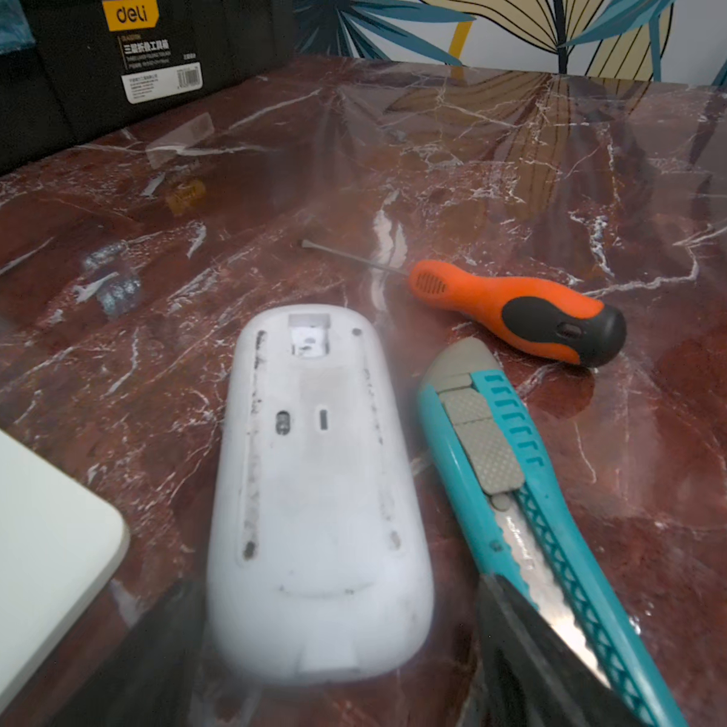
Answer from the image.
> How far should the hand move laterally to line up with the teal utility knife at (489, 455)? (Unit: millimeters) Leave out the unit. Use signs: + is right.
44
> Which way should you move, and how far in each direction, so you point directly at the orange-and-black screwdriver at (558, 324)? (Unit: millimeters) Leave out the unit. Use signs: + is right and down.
80, -32
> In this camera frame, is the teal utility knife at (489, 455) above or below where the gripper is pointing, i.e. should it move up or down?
up
